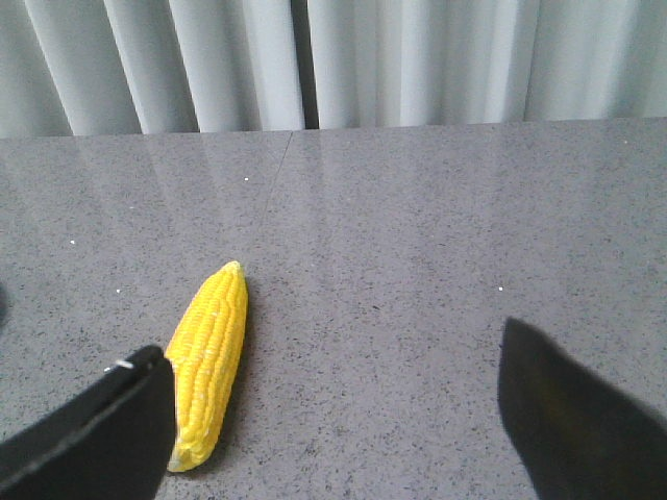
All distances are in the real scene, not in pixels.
Q1. how far between point (426, 274) and point (446, 353)
Round it. Don't use digits.
A1. nine centimetres

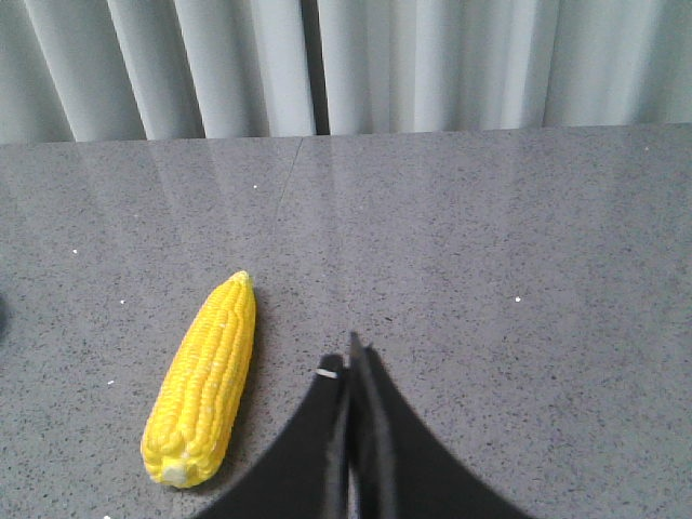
Q2. how far between point (296, 279) and point (346, 202)
Round it. Don't use digits.
A2. thirteen centimetres

